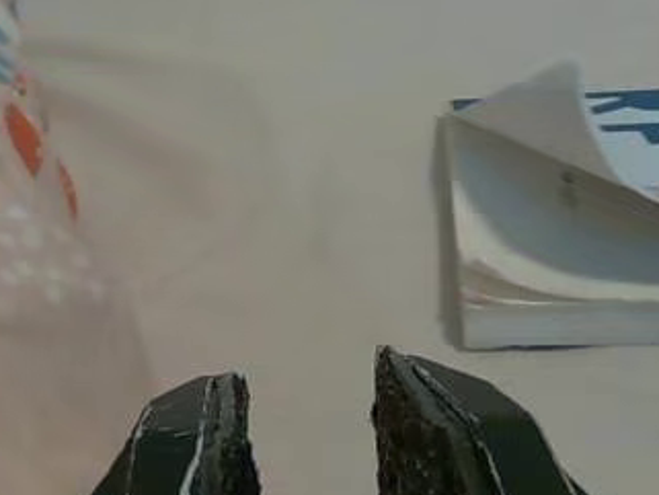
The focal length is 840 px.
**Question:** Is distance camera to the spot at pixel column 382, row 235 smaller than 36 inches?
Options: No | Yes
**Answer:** Yes

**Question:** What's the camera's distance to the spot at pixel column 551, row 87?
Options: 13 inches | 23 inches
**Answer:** 13 inches

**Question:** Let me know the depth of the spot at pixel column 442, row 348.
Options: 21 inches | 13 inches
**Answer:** 13 inches

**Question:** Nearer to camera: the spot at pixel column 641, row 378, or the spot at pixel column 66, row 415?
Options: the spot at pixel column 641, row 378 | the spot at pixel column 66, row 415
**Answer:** the spot at pixel column 66, row 415

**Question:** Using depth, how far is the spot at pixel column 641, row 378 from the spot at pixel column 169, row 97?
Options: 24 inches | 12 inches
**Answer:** 12 inches

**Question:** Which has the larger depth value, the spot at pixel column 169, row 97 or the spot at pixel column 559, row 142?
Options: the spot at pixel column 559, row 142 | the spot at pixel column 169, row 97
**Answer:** the spot at pixel column 169, row 97

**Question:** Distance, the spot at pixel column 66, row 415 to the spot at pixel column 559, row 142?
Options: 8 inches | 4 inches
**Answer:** 8 inches

